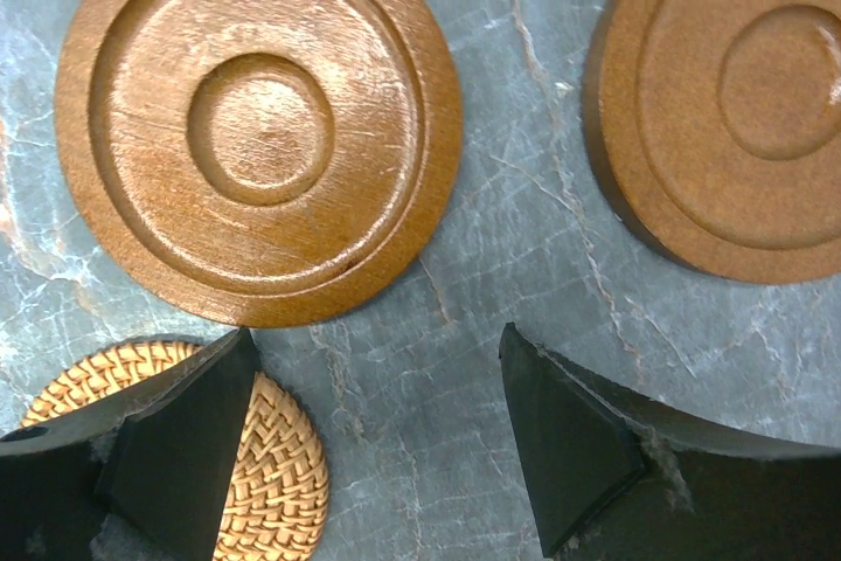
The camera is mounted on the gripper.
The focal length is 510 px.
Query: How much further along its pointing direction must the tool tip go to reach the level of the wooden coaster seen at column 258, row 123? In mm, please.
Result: 41mm
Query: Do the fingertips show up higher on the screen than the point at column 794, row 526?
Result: yes
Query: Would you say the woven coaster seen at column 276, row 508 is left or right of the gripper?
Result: left
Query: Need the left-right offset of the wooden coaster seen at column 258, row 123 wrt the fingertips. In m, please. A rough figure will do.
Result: 0.03m left
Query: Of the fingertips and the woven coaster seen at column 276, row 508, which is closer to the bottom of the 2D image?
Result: the woven coaster seen at column 276, row 508
